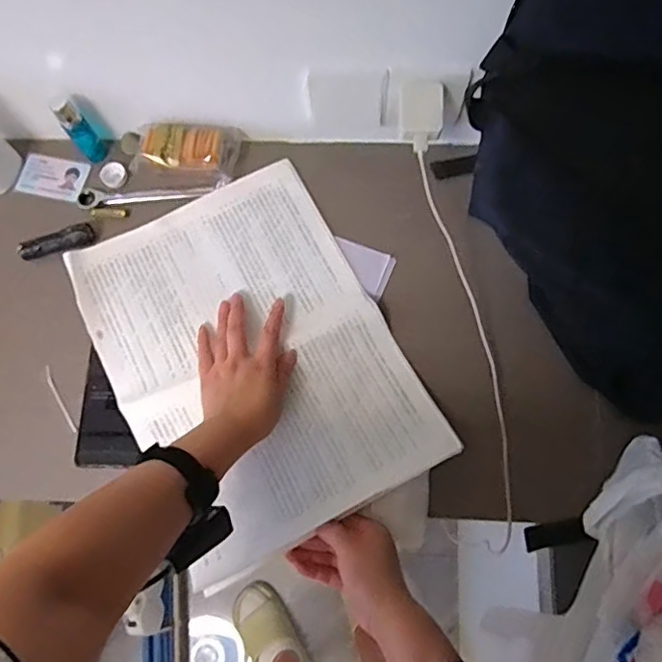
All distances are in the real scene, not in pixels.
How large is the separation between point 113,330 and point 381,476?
344 mm

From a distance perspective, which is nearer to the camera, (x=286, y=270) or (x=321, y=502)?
(x=321, y=502)

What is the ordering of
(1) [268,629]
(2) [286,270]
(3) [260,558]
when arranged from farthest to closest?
1. (1) [268,629]
2. (2) [286,270]
3. (3) [260,558]

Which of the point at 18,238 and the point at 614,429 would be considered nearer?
the point at 614,429

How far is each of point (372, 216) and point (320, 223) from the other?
0.210 ft

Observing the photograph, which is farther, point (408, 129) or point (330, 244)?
point (330, 244)

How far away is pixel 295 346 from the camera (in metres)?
0.634

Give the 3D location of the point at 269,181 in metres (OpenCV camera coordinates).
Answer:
(-0.076, -0.186, 0.705)

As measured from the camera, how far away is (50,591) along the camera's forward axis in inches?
13.71

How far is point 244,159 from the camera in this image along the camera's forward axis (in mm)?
719

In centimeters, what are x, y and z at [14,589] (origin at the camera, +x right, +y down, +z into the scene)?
(-19.0, 15.5, 34.0)

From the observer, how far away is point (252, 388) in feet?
1.896

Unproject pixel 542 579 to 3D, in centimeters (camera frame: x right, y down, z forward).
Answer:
(28.1, 33.0, 75.3)

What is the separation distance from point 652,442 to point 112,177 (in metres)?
0.687

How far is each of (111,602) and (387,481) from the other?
0.912 feet

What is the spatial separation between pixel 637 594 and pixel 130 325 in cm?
58.7

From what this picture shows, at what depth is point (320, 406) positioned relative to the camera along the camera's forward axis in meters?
0.626

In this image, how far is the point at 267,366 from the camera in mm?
594

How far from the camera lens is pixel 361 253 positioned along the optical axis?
2.217ft

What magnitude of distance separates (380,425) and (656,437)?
277mm

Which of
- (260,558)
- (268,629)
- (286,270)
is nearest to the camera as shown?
(260,558)

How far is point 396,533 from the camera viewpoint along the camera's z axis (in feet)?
1.890

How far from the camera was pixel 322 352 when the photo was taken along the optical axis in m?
0.639
